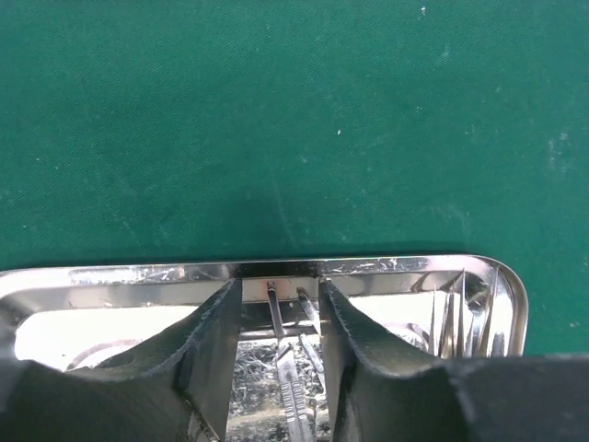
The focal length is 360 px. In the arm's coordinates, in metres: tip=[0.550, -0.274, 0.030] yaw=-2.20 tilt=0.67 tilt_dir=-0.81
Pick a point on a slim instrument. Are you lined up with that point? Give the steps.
Slim instrument: pixel (274, 314)
Going straight down, the gripper lands at: (279, 277)
Error right in the picture: about -0.001 m
Error up in the picture: about -0.018 m
Picture right, in the arm's axes = (cos(yaw), sin(yaw)) = (cos(-2.20), sin(-2.20)) = (-0.589, -0.808)
Picture up, in the arm's axes = (-sin(yaw), cos(yaw)) = (0.808, -0.589)
Move = error right * picture right + error up * picture up = -0.001 * (-0.589, -0.808) + (-0.018) * (0.808, -0.589) = (-0.014, 0.011) m
Target = tip + move = (0.550, -0.274) + (-0.014, 0.011) = (0.536, -0.263) m
Distance to move = sqrt((-0.014)^2 + 0.011^2) = 0.018 m
Lined up (within 0.02 m)? 0.018 < 0.02, so yes
